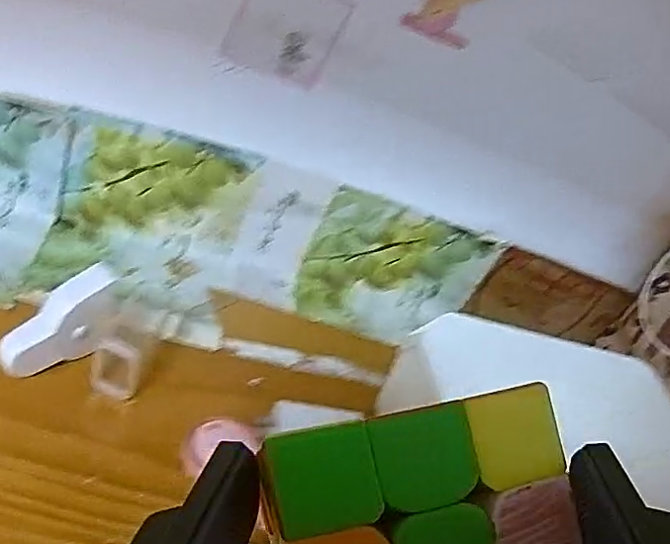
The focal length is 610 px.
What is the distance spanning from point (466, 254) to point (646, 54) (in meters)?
0.23

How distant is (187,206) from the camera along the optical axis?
469mm

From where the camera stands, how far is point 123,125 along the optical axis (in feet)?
1.38

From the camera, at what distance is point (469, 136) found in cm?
44.8

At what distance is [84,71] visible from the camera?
1.287ft

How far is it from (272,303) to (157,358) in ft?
0.39

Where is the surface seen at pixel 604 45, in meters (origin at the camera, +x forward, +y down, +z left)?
(0.405, -0.175, -0.198)

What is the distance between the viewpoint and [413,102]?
429 millimetres

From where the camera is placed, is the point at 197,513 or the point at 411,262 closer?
the point at 197,513

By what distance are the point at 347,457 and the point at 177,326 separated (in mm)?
351

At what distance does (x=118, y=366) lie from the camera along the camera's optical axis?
0.38 meters

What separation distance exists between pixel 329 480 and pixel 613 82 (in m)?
0.43

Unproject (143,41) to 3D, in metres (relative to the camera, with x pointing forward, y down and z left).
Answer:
(0.384, -0.158, 0.135)

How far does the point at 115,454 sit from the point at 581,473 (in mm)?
300

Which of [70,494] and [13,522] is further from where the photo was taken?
[70,494]

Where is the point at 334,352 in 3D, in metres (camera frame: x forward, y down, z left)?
(0.474, 0.063, 0.001)

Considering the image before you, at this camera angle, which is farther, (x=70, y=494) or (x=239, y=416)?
(x=239, y=416)

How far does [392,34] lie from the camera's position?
1.304 ft

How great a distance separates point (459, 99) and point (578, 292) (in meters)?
0.24

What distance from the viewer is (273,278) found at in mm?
511

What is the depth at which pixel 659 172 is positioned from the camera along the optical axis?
0.47 metres

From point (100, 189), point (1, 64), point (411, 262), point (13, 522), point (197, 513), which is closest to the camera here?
point (197, 513)

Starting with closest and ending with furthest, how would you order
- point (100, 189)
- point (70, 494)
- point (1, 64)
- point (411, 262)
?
point (70, 494) < point (1, 64) < point (100, 189) < point (411, 262)
